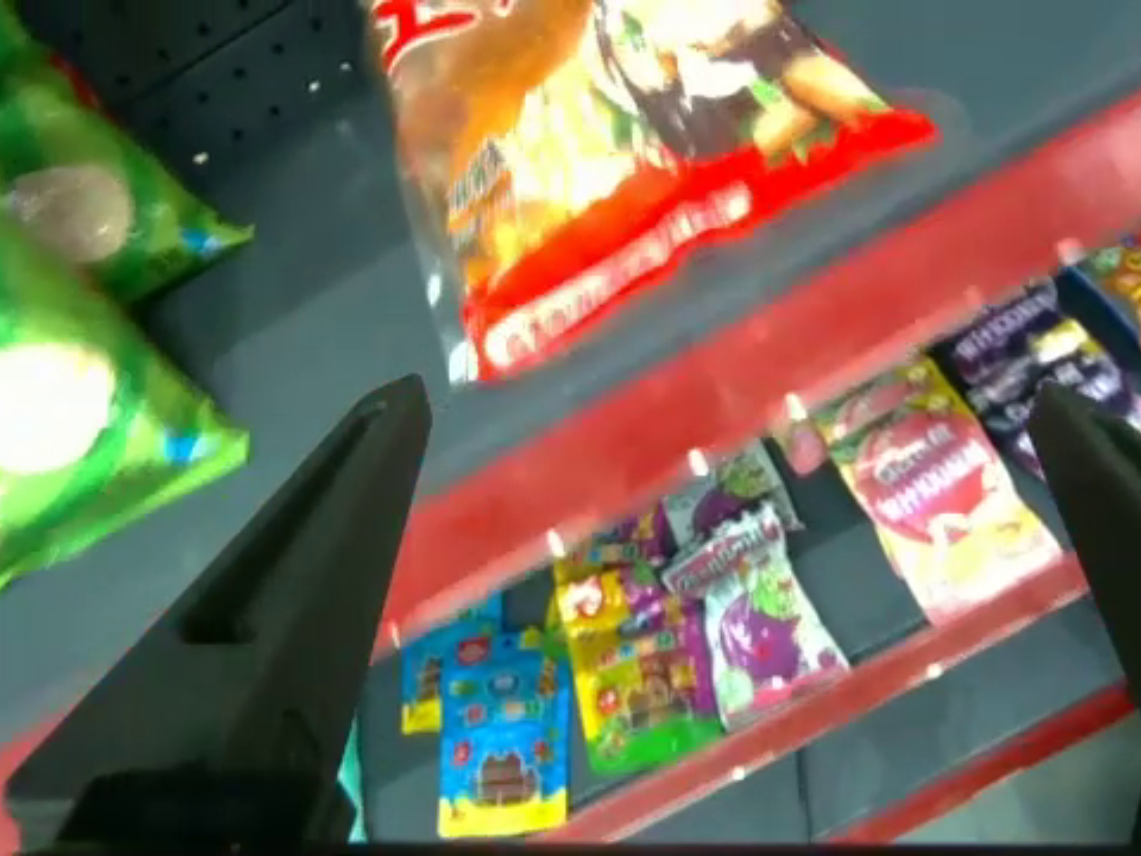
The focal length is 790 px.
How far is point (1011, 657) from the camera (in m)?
0.920
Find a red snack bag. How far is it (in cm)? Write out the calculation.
Position in the image: (631, 143)
Endpoints: (417, 193), (856, 77)
Apparent span = sqrt((856 - 417)^2 + (193 - 77)^2) = 454 px
Actual span: about 15.6 cm
Depth = focal length * actual span / apparent span = 790 * 15.6 / 454 = 27.1 cm
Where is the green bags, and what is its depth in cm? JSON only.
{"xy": [36, 405], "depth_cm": 29.3}
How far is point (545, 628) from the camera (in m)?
0.695
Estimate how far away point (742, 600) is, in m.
0.617
